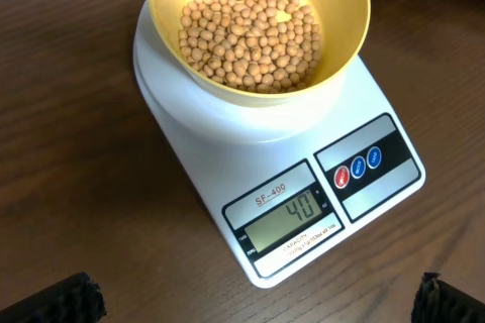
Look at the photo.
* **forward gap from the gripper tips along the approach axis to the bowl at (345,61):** 4.5 inches
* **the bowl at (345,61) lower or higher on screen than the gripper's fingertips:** higher
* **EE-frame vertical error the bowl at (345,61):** 2.1 inches up
